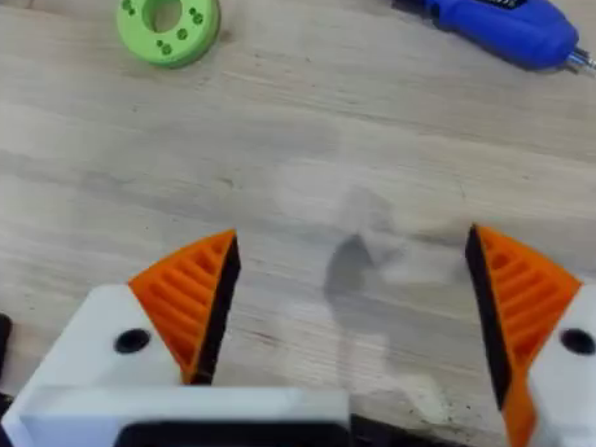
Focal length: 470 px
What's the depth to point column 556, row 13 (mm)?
About 332 millimetres from the camera.

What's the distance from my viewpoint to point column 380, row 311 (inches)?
Roughly 15.6 inches from the viewpoint.

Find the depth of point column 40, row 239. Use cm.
Looks like 47.2 centimetres.

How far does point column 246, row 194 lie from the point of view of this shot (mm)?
425 millimetres or so.

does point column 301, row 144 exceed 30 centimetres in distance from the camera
Yes.

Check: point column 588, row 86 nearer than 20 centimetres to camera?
No.

